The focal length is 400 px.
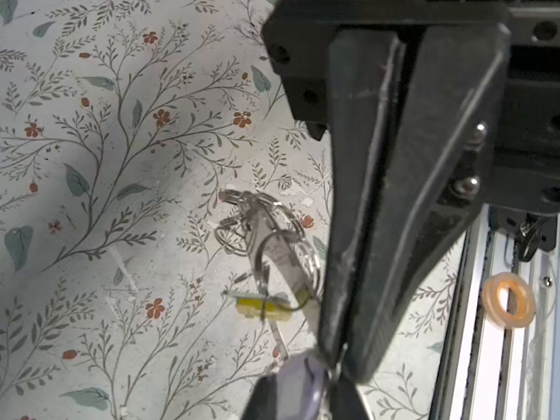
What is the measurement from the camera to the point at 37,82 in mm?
371

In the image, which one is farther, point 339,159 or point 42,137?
point 42,137

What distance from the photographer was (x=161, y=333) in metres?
0.32

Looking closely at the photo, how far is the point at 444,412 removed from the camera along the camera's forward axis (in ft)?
1.11

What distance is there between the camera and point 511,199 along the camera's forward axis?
0.440ft

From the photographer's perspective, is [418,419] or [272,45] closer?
[272,45]

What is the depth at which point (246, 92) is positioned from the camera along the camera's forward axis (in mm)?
405

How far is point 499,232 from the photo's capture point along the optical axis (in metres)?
0.40

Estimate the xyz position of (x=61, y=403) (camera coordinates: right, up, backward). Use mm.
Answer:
(-149, -123, -299)

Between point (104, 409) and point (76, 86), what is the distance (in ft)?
0.84

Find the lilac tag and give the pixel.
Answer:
[302, 397]

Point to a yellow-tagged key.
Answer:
(258, 305)

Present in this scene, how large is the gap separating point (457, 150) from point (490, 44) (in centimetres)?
2.6

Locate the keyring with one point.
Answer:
(261,234)

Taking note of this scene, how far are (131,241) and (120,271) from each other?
0.02 m

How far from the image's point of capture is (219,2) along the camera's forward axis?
437 mm

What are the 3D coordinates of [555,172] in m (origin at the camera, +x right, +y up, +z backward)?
(0.087, 0.011, -0.121)

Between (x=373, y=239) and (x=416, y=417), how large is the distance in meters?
0.29

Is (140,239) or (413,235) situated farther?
(140,239)

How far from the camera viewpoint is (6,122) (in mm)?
355
